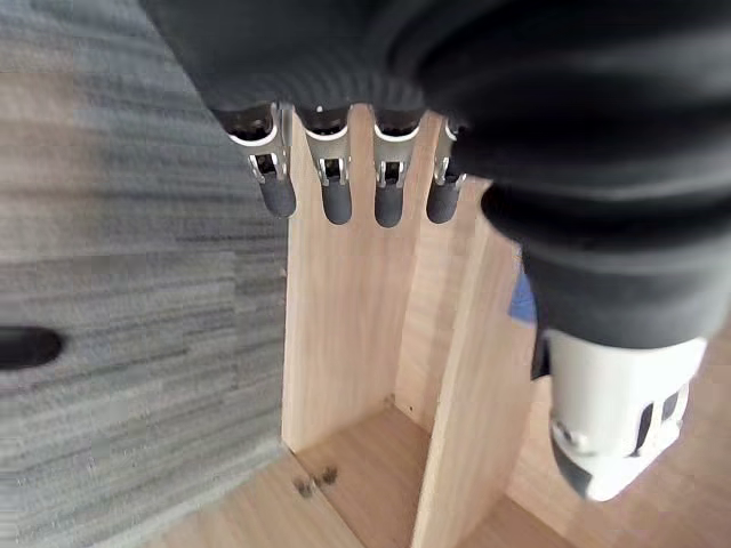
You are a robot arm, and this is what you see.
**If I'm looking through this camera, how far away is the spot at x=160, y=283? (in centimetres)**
60.1 cm, roughly.

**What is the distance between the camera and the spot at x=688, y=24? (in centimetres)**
3.3 cm from the camera.

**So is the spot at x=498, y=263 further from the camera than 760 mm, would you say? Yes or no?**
No.

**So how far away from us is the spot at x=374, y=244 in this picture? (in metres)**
Depth: 0.798 m.

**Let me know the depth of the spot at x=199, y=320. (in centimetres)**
About 66.5 cm from the camera.

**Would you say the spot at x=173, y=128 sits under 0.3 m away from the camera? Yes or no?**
No.

